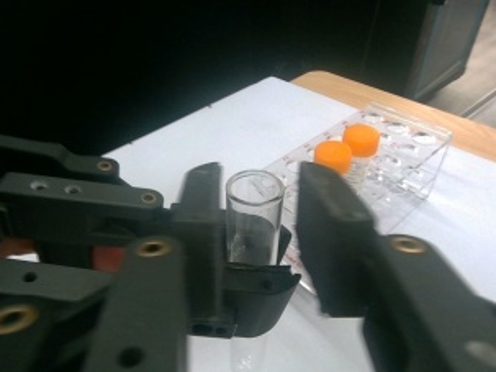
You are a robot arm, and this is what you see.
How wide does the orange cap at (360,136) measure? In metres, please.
0.018
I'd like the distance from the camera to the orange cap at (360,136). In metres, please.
0.207
